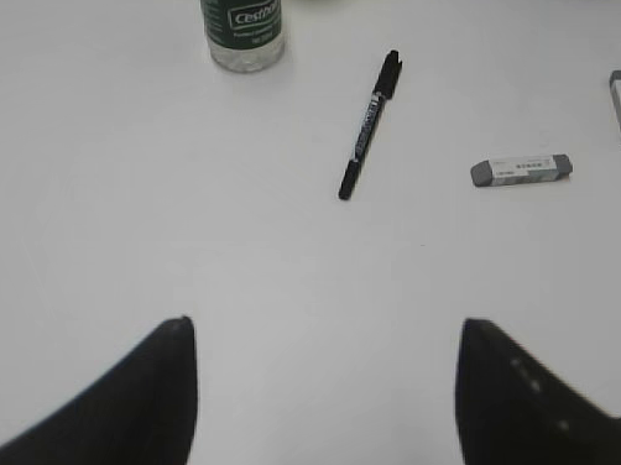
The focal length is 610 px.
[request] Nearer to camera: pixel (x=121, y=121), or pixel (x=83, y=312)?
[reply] pixel (x=83, y=312)
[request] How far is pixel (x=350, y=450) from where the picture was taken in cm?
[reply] That's 32.6 centimetres.
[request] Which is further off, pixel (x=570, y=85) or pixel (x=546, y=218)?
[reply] My answer is pixel (x=570, y=85).
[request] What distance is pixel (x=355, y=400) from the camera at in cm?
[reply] 33.9 centimetres.
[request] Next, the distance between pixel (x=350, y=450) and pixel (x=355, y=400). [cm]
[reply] Estimated: 2.6 centimetres.
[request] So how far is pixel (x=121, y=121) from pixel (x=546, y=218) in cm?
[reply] Roughly 30.1 centimetres in a straight line.
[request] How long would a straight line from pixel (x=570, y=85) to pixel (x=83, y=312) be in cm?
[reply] 37.9 centimetres
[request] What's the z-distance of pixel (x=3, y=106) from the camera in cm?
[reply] About 44.3 centimetres.
